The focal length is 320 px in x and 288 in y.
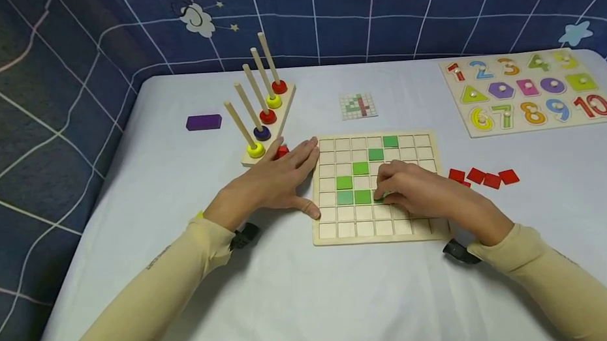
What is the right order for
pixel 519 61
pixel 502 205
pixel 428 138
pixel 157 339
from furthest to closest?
pixel 519 61 > pixel 428 138 > pixel 502 205 > pixel 157 339

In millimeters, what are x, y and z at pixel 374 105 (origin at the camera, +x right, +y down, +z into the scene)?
(143, -147, 616)

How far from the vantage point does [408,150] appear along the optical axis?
54.6 centimetres

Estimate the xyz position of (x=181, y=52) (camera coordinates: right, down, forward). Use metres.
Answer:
(-0.256, -0.280, 0.703)

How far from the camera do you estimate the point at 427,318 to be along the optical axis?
0.415m

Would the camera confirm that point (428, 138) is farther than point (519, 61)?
No

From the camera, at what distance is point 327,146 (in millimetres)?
581

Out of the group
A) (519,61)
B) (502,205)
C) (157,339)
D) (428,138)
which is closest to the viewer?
(157,339)

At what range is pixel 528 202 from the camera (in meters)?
0.463

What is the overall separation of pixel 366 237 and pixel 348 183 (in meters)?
0.105

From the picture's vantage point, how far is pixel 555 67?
58.2 cm

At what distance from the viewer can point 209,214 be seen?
0.429 meters

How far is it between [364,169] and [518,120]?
1.026 feet

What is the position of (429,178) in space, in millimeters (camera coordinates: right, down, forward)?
(167, 12, 401)

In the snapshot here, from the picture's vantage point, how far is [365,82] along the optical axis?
2.149 ft

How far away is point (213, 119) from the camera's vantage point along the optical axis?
2.113 feet

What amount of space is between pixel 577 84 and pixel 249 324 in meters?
0.757

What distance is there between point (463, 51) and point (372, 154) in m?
0.368

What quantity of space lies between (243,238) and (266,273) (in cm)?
6.9

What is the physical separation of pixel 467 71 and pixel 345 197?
15.93 inches

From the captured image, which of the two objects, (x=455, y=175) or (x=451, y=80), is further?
(x=451, y=80)

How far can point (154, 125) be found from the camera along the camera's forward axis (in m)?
0.664

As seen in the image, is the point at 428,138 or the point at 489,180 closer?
the point at 489,180
